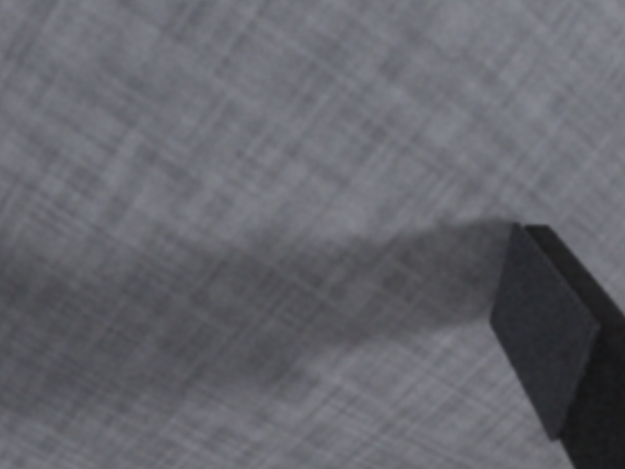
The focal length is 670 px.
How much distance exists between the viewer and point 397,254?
105 mm

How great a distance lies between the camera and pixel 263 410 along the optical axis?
0.387 feet

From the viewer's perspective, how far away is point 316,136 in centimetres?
9.5

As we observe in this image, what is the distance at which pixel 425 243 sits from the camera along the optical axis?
0.105m

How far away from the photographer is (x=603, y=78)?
0.312 ft

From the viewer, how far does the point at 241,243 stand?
0.102 meters
